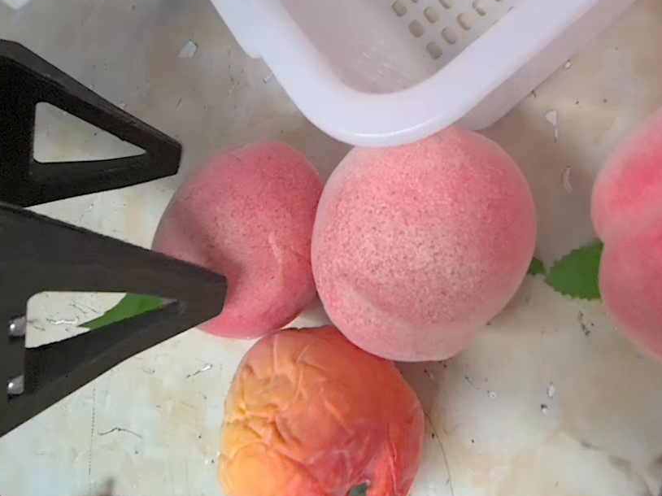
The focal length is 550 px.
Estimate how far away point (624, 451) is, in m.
0.202
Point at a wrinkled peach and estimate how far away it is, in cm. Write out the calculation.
Position in the image: (320, 432)
Endpoints: (224, 411), (417, 465)
Apparent size = √((417 - 224)² + (465 - 411)²) = 200 px
Physical size ≈ 7.0 cm
Depth = focal length · physical size / apparent size = 550 · 7.0 / 200 = 19.2 cm
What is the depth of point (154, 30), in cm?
35.1
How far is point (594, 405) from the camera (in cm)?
21.0
